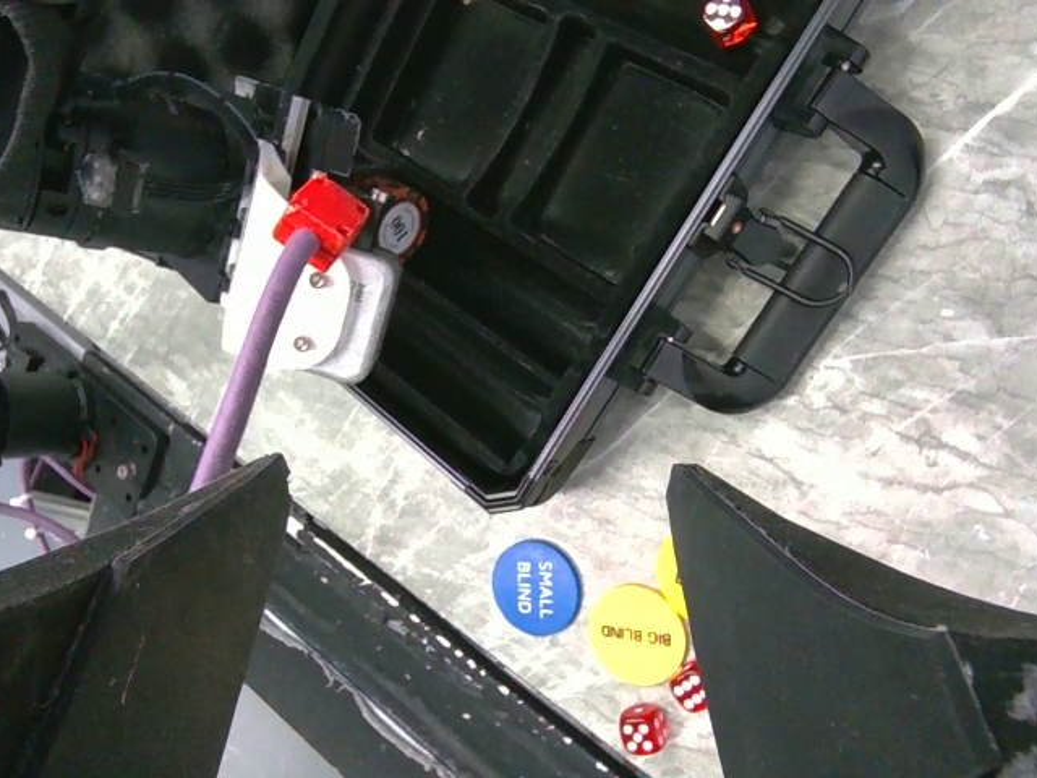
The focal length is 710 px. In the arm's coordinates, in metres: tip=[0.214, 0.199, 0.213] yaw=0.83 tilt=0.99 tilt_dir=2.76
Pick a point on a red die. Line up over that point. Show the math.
Red die: at (644, 728)
Spot straight below the gripper: (700, 435)
Gap right in the picture: about -0.024 m
Gap up in the picture: about -0.136 m
Picture right, in the arm's axes = (cos(yaw), sin(yaw)) = (cos(0.83), sin(0.83)) = (0.675, 0.738)
Picture up, in the arm's axes = (-sin(yaw), cos(yaw)) = (-0.738, 0.675)
Move = gap right * picture right + gap up * picture up = -0.024 * (0.675, 0.738) + (-0.136) * (-0.738, 0.675) = (0.084, -0.110) m
Goal = tip + move = (0.214, 0.199) + (0.084, -0.110) = (0.298, 0.089) m
Length of the move = sqrt(0.084^2 + (-0.110)^2) = 0.138 m
Lined up already (within 0.02 m)? 0.138 >= 0.02, so no
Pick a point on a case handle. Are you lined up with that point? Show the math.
Case handle: at (739, 384)
Spot straight below the gripper: (700, 435)
Gap right in the picture: about 0.022 m
Gap up in the picture: about 0.022 m
Picture right, in the arm's axes = (cos(yaw), sin(yaw)) = (cos(0.83), sin(0.83)) = (0.675, 0.738)
Picture up, in the arm's axes = (-sin(yaw), cos(yaw)) = (-0.738, 0.675)
Move = gap right * picture right + gap up * picture up = 0.022 * (0.675, 0.738) + 0.022 * (-0.738, 0.675) = (-0.001, 0.031) m
Goal = tip + move = (0.214, 0.199) + (-0.001, 0.031) = (0.213, 0.230) m
Length of the move = sqrt((-0.001)^2 + 0.031^2) = 0.031 m
Lined up (within 0.02 m)? 0.031 >= 0.02, so no
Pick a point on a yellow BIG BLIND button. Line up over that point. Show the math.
Yellow BIG BLIND button: at (639, 639)
Spot straight below the gripper: (700, 435)
Gap right in the picture: about -0.029 m
Gap up in the picture: about -0.098 m
Picture right, in the arm's axes = (cos(yaw), sin(yaw)) = (cos(0.83), sin(0.83)) = (0.675, 0.738)
Picture up, in the arm's axes = (-sin(yaw), cos(yaw)) = (-0.738, 0.675)
Move = gap right * picture right + gap up * picture up = -0.029 * (0.675, 0.738) + (-0.098) * (-0.738, 0.675) = (0.053, -0.088) m
Goal = tip + move = (0.214, 0.199) + (0.053, -0.088) = (0.267, 0.111) m
Length of the move = sqrt(0.053^2 + (-0.088)^2) = 0.103 m
Lined up already (within 0.02 m)? 0.103 >= 0.02, so no
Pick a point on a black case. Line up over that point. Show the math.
Black case: at (577, 128)
Spot straight below the gripper: (700, 435)
Gap right in the picture: about -0.055 m
Gap up in the picture: about 0.150 m
Picture right, in the arm's axes = (cos(yaw), sin(yaw)) = (cos(0.83), sin(0.83)) = (0.675, 0.738)
Picture up, in the arm's axes = (-sin(yaw), cos(yaw)) = (-0.738, 0.675)
Move = gap right * picture right + gap up * picture up = -0.055 * (0.675, 0.738) + 0.150 * (-0.738, 0.675) = (-0.148, 0.061) m
Goal = tip + move = (0.214, 0.199) + (-0.148, 0.061) = (0.066, 0.260) m
Length of the move = sqrt((-0.148)^2 + 0.061^2) = 0.160 m
Lined up already (within 0.02 m)? 0.160 >= 0.02, so no
